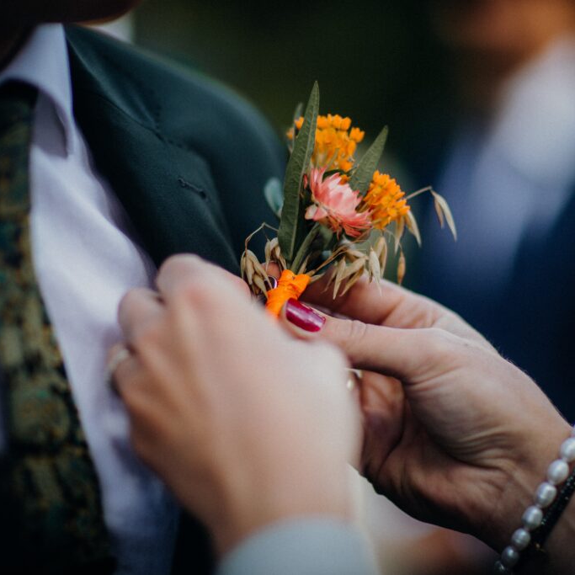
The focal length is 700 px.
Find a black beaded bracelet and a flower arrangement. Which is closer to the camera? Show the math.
Black beaded bracelet: pixel (566, 494), depth ≈ 30.2 cm
Flower arrangement: pixel (332, 211), depth ≈ 26.4 cm
Depths: 26.4 < 30.2
Answer: flower arrangement
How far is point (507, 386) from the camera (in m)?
0.305
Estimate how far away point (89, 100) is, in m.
0.297
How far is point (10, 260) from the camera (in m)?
0.234
